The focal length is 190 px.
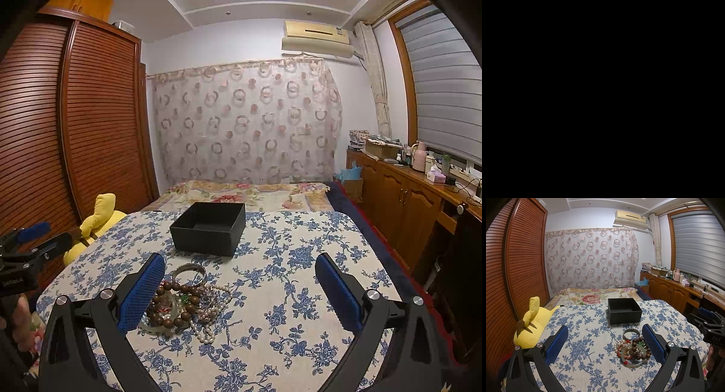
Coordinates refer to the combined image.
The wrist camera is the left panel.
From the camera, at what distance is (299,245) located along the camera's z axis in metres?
0.360

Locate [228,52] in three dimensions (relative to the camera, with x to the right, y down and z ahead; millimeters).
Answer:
(-136, -1831, 1699)

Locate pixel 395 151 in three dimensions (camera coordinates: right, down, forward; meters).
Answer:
(1.457, -0.490, 1.233)

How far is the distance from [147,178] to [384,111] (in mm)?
2497

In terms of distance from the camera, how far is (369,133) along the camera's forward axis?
1831mm

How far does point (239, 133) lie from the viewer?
2.091 metres

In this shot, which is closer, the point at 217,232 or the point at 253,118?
the point at 217,232

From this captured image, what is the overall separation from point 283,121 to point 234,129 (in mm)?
584

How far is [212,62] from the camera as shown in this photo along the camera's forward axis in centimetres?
177.3

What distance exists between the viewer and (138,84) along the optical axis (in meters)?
1.089

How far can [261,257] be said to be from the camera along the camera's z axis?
1.108ft

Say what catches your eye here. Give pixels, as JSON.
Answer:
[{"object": "pearl strand", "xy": [209, 332]}, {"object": "metal bangle", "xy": [189, 273]}]

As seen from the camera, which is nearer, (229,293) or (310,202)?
(229,293)

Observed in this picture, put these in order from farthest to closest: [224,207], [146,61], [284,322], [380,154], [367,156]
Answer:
1. [146,61]
2. [367,156]
3. [380,154]
4. [224,207]
5. [284,322]

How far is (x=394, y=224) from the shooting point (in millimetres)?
1123

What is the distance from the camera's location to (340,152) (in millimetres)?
2019

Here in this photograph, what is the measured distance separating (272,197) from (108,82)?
1.426 m

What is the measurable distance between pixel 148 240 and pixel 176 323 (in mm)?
264
